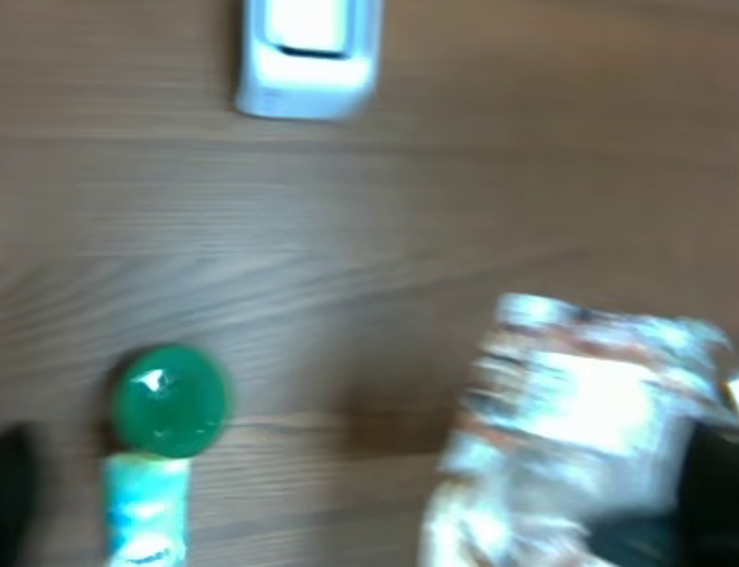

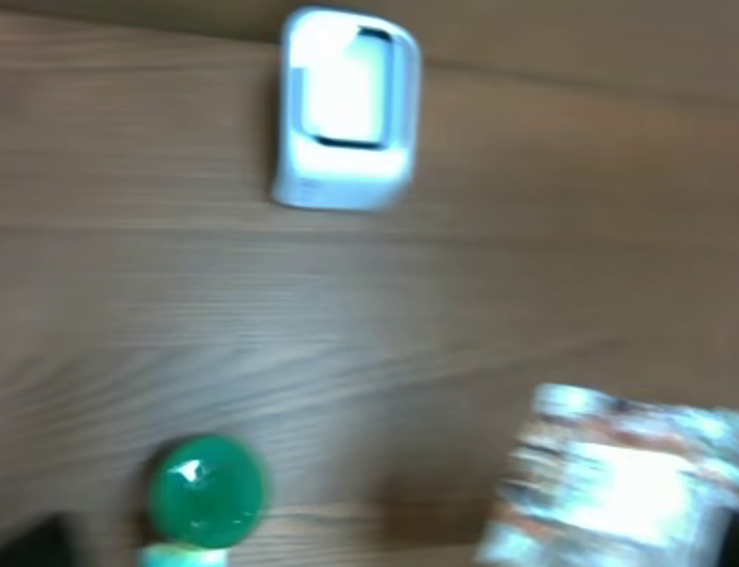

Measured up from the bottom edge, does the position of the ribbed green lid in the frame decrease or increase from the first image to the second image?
decrease

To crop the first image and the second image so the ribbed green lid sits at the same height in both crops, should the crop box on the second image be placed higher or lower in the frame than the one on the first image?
lower

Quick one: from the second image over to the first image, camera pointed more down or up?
down

